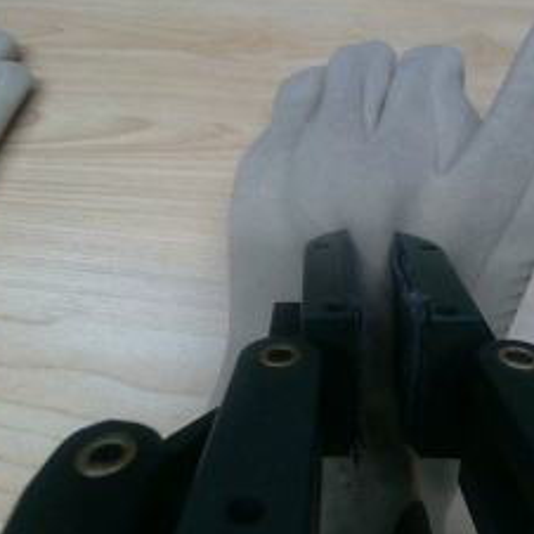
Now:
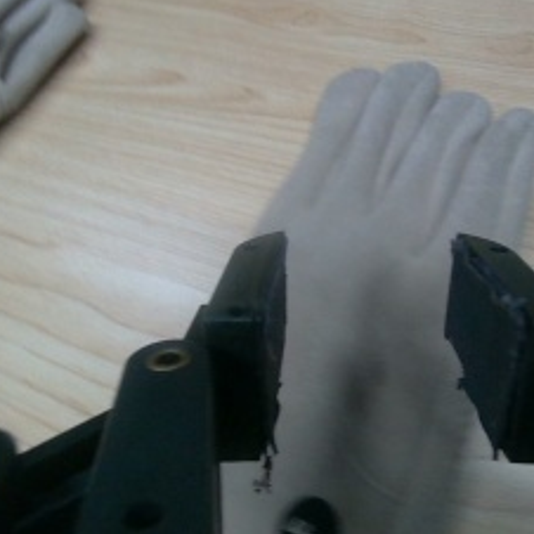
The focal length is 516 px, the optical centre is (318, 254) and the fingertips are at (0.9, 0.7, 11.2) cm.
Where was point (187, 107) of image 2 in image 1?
[162, 152]
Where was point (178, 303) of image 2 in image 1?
[205, 356]
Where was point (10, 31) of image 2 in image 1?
out of view
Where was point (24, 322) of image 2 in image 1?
[42, 408]
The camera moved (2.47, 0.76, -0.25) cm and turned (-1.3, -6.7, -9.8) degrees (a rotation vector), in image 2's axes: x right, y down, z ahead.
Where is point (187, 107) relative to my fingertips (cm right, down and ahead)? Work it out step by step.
In image 1: (162, 152)
Lens distortion: small
With the camera's turn undone = (162, 152) rotated by (1.3, 6.7, 9.8) degrees = (245, 123)
Disparity in x = 245 - 187 = 58 px
Pixels from centre = 245 - 318 = -73 px
Depth = (focal length * move right - pixels from centre * move ahead) / disparity = (516 * 2.47 - (-73) * (-0.25)) / 58 = (1274.52 - 18.25) / 58 = 1256.27 / 58 = 21.7 cm
Right of the camera = (x - centre x) * depth / focal length = (187 - 318) * 21.7 / 516 = -5.5 cm
Down from the camera = (y - centre y) * depth / focal length = (107 - 254) * 21.7 / 516 = -6.2 cm
Offset = (right, down, depth) - fingertips = (-5.5, -6.2, 21.7) - (0.9, 0.7, 11.2) = (-6.4, -6.9, 10.5) cm
Is that point where the fingertips would close? no
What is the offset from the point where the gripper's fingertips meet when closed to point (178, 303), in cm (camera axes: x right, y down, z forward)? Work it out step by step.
In image 1: (205, 356)
Lens distortion: small
With the camera's turn undone = (205, 356) rotated by (1.3, 6.7, 9.8) degrees = (253, 327)
Disparity in x = 253 - 178 = 75 px
Pixels from centre = 253 - 318 = -65 px
Depth = (focal length * move right - pixels from centre * move ahead) / disparity = (516 * 2.47 - (-65) * (-0.25)) / 75 = (1274.52 - 16.25) / 75 = 1258.27 / 75 = 16.8 cm
Right of the camera = (x - centre x) * depth / focal length = (178 - 318) * 16.8 / 516 = -4.6 cm
Down from the camera = (y - centre y) * depth / focal length = (303 - 254) * 16.8 / 516 = 1.6 cm
Offset = (right, down, depth) - fingertips = (-4.6, 1.6, 16.8) - (0.9, 0.7, 11.2) = (-5.5, 0.9, 5.6) cm
Is that point where the fingertips would close? no
